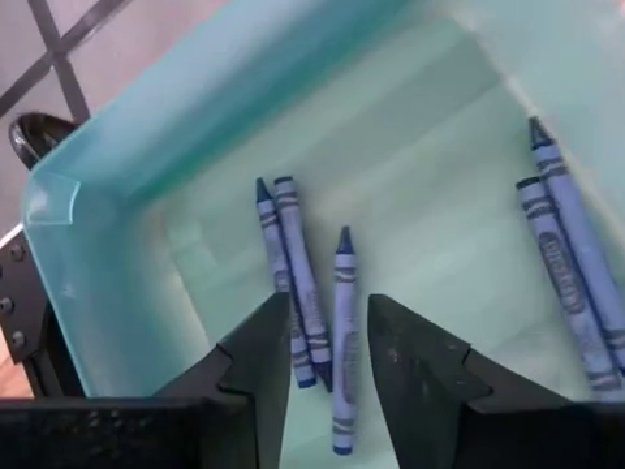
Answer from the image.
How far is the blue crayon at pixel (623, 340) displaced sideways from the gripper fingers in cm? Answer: Right: 10 cm.
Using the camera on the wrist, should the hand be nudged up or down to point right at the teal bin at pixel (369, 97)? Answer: Up.
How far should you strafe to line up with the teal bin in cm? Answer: Right: 2 cm.
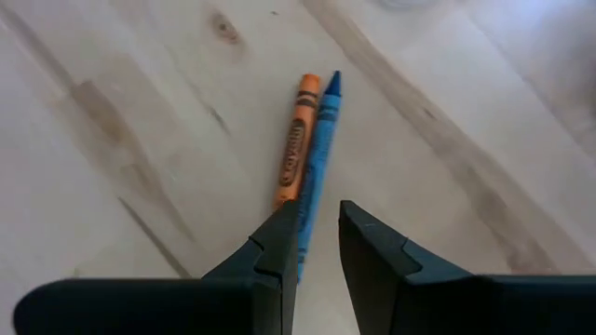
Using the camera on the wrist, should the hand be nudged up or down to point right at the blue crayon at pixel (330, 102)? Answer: Up.
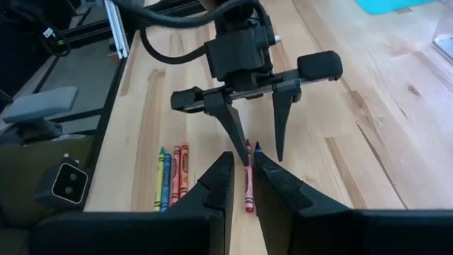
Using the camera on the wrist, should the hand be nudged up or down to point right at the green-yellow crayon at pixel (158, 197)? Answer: Down.
